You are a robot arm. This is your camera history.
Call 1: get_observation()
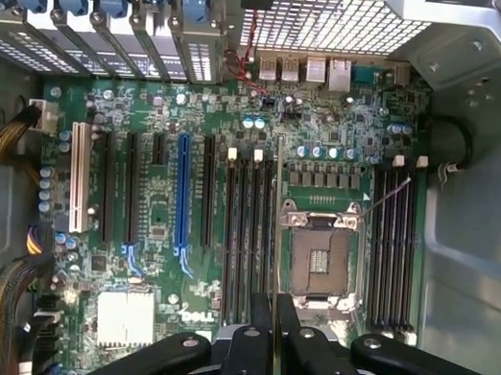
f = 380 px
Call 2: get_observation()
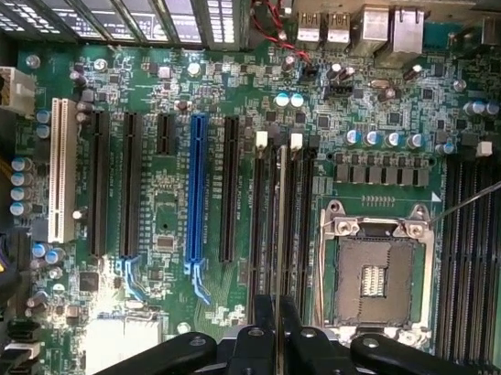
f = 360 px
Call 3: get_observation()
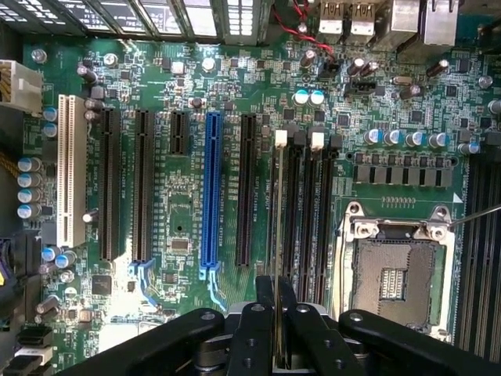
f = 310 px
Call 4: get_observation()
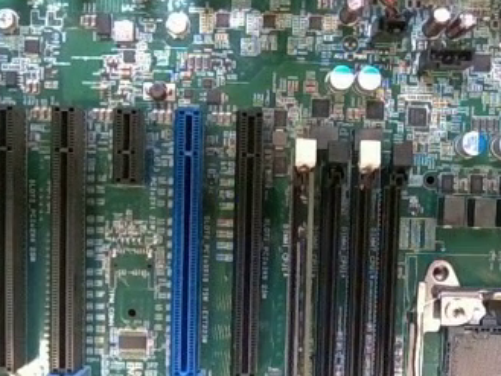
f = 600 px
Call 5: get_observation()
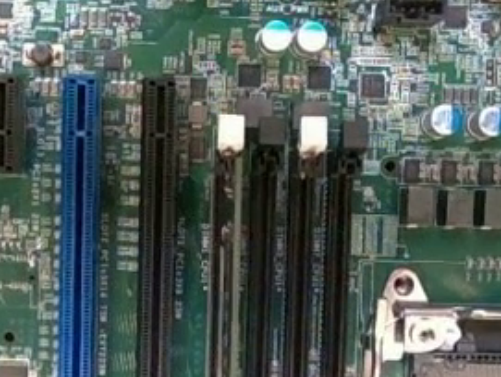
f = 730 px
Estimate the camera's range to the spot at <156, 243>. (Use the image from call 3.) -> 190 mm
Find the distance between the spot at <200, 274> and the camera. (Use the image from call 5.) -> 197 mm
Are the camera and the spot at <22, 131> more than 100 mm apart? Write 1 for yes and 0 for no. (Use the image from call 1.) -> 1
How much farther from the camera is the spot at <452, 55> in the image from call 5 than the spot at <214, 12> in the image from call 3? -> 58 mm
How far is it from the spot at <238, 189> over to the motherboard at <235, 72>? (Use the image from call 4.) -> 40 mm
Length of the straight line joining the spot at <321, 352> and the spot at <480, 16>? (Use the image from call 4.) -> 128 mm
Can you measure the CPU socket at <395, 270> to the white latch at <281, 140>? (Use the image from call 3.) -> 110 mm
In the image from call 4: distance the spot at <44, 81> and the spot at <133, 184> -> 47 mm
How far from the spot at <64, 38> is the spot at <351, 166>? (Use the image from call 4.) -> 107 mm
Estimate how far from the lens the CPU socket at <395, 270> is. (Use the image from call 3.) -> 193 mm
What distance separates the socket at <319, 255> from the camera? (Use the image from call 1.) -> 318 mm
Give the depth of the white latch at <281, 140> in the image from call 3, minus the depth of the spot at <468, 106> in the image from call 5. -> -36 mm
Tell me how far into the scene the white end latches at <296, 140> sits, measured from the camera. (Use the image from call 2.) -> 211 mm
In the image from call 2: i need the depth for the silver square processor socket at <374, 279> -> 231 mm
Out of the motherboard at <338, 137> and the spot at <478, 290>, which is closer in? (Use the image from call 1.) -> the spot at <478, 290>
